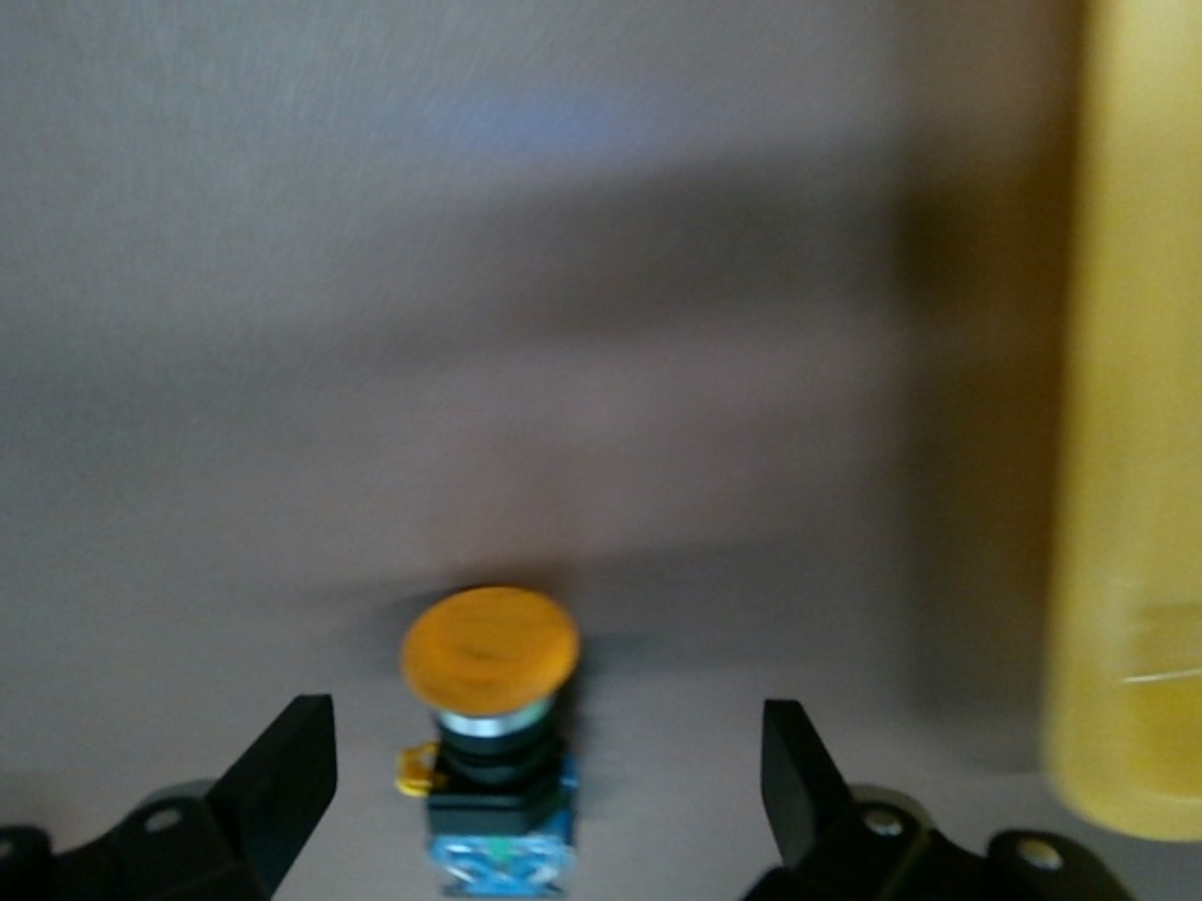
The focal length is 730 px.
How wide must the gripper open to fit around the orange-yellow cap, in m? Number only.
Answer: 0.038
